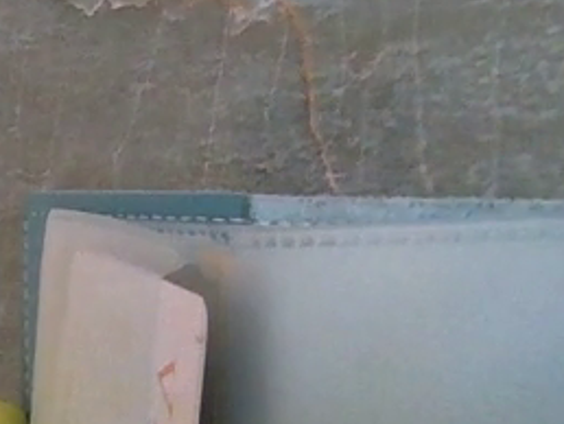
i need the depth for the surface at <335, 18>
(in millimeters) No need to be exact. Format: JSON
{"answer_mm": 104}
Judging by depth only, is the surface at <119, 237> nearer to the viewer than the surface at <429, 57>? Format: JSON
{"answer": false}
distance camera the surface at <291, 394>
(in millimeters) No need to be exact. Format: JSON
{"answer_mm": 95}
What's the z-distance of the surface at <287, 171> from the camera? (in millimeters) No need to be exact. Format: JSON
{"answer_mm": 107}
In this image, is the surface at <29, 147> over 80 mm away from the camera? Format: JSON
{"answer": true}
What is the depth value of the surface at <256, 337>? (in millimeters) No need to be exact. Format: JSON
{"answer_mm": 101}
